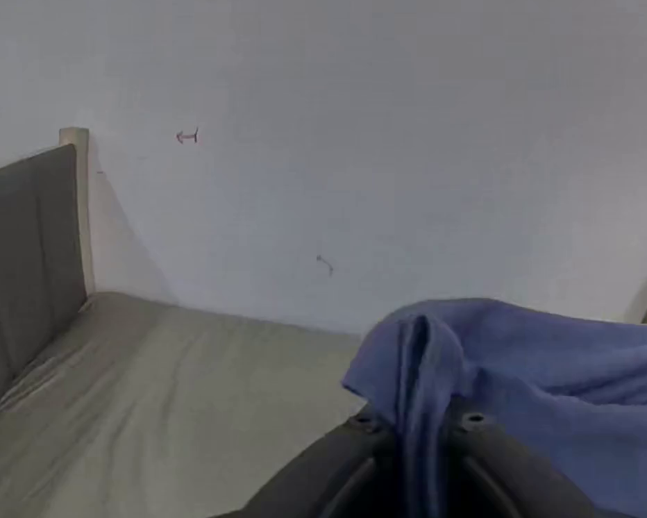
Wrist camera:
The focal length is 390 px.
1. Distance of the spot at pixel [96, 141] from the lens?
Judging by eye, the spot at pixel [96, 141] is 803mm from the camera.
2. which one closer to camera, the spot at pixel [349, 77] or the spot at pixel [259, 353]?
Of the spot at pixel [259, 353] and the spot at pixel [349, 77], the one nearer the lens is the spot at pixel [349, 77].
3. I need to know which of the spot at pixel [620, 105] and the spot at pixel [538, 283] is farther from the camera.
Between the spot at pixel [620, 105] and the spot at pixel [538, 283], the one lying at greater depth is the spot at pixel [538, 283].
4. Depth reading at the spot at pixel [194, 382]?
The picture puts the spot at pixel [194, 382] at a depth of 714mm.
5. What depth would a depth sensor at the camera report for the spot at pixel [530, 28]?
The spot at pixel [530, 28] sits 620mm from the camera.
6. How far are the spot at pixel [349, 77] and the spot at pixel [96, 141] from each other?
Measured point to point, the spot at pixel [349, 77] and the spot at pixel [96, 141] are 588mm apart.
